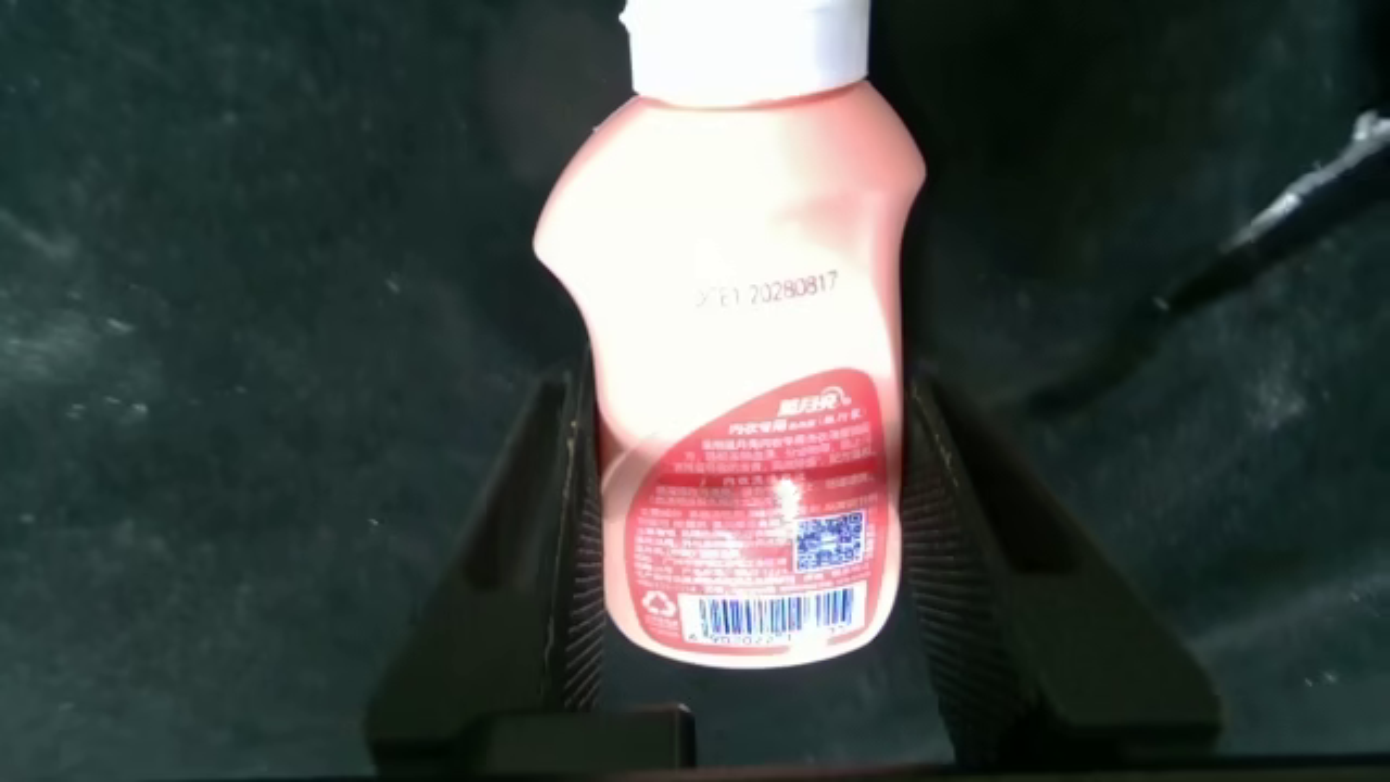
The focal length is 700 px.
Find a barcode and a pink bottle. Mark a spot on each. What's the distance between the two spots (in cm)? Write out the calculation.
Barcode: at (722, 620), depth ≈ 10.4 cm
Pink bottle: at (722, 235), depth ≈ 8.3 cm
Offset in the image plane ≈ 5.2 cm
Depth offset = 10.4 − 8.3 = 2.1 cm
Distance = √(offset in the image plane² + depth offset²) = √(5.2² + 2.1²) = 5.6 cm
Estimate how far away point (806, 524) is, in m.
0.10
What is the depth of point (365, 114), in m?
0.09
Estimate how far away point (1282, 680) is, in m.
0.17
